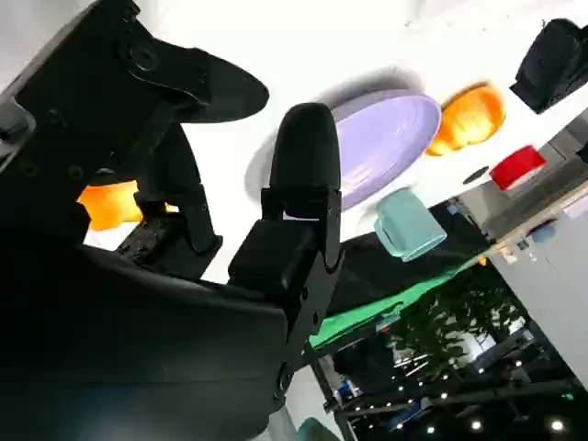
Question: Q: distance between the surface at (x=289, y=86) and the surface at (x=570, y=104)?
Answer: 587 mm

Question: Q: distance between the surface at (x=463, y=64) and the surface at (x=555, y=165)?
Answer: 1986 mm

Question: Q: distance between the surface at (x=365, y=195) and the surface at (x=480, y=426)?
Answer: 4147 mm

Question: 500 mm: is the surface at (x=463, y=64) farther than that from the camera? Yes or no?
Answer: no

